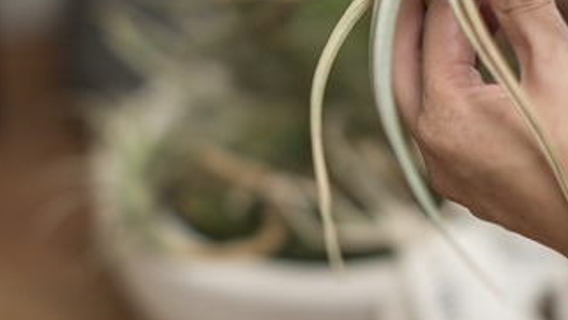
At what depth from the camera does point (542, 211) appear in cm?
28

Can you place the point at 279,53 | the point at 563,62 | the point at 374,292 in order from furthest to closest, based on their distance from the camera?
the point at 279,53
the point at 374,292
the point at 563,62

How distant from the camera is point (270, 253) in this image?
562 millimetres

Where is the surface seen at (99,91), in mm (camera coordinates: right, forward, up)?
(-99, 705, 37)

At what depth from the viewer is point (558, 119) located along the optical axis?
0.28m

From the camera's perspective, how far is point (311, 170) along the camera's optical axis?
0.60 m

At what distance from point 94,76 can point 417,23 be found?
423 mm

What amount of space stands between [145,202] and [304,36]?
0.11 meters

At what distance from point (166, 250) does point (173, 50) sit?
0.51ft

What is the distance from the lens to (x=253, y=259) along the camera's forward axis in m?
0.54

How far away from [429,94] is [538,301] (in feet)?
0.94

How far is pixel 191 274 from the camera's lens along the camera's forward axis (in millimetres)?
530

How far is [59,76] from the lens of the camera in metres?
0.76

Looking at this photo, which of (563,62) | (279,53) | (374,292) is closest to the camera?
(563,62)

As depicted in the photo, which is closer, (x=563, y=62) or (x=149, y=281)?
(x=563, y=62)

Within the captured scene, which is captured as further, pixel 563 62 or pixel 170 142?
pixel 170 142

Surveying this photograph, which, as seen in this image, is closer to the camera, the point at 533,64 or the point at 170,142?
the point at 533,64

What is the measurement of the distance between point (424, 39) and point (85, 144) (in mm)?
449

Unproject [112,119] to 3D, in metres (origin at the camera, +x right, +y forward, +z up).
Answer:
(-0.08, 0.60, 0.02)

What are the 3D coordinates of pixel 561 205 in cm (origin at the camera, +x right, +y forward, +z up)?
(6, 28, -1)

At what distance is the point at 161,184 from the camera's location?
593mm

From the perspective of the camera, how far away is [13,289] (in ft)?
2.07

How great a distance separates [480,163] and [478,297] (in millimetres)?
254
